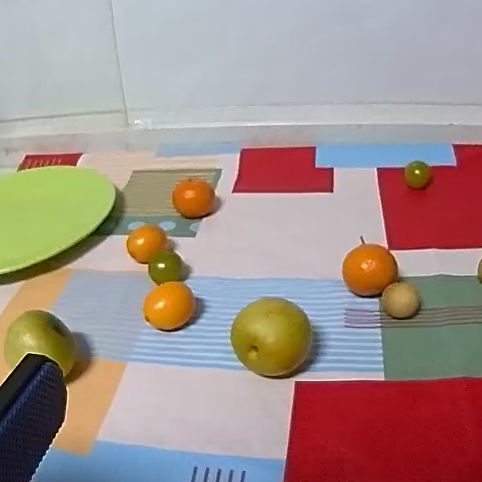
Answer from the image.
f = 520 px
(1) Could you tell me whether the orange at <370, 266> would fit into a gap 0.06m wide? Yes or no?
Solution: Yes
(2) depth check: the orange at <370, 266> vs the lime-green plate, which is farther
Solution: The lime-green plate
